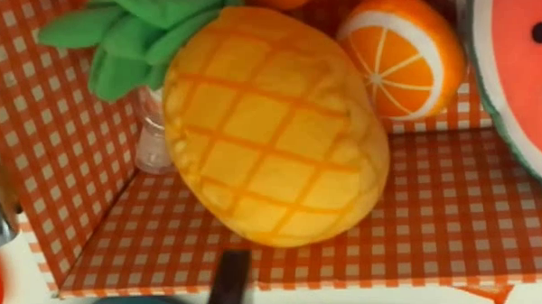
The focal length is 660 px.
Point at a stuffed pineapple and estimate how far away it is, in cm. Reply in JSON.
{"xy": [277, 138], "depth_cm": 23.8}
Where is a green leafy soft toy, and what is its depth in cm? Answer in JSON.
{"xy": [140, 19], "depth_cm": 25.7}
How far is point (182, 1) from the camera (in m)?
0.254
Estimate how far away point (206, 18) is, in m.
0.258
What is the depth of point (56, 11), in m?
0.289
